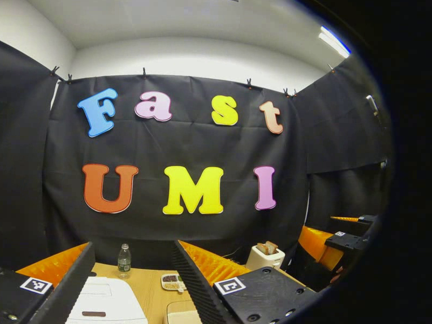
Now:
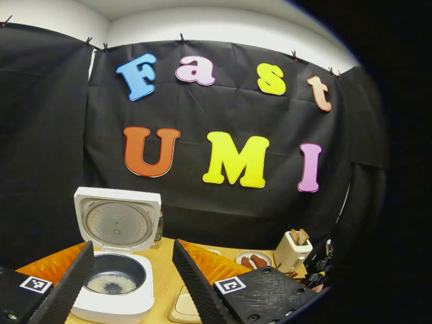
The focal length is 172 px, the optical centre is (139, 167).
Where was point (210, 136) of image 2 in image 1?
[167, 170]
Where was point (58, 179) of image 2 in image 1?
[17, 215]
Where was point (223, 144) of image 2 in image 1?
[180, 177]
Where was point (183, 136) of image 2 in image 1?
[141, 172]
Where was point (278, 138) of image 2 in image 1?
[232, 166]
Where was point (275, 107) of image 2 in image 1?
[227, 137]
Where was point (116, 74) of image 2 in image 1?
[77, 108]
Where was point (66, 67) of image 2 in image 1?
[30, 97]
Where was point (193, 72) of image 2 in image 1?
[152, 108]
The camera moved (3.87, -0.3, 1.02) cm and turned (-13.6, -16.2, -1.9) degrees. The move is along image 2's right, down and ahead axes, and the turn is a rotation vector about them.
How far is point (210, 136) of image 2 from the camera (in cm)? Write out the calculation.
Match in image 1: (167, 170)
Lens distortion: too large to triangulate
Depth ≈ 78.5 cm
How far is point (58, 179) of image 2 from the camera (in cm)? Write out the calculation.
Match in image 1: (17, 215)
Lens distortion: too large to triangulate
Depth ≈ 86.3 cm
